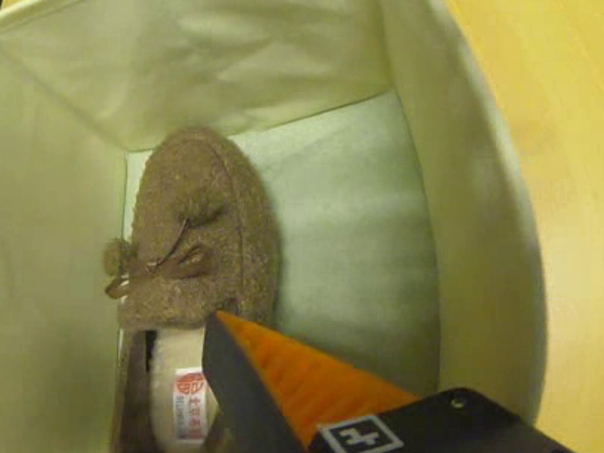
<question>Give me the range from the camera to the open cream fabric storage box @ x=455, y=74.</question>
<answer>136 millimeters</answer>
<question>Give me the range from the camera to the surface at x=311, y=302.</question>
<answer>291 millimeters</answer>
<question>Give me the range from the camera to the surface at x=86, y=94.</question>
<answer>241 millimeters</answer>
